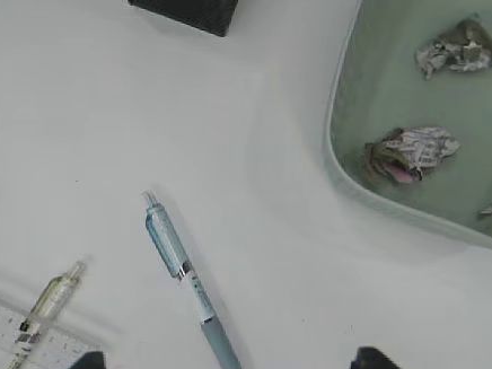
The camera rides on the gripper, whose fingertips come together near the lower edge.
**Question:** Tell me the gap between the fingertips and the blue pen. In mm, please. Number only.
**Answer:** 243

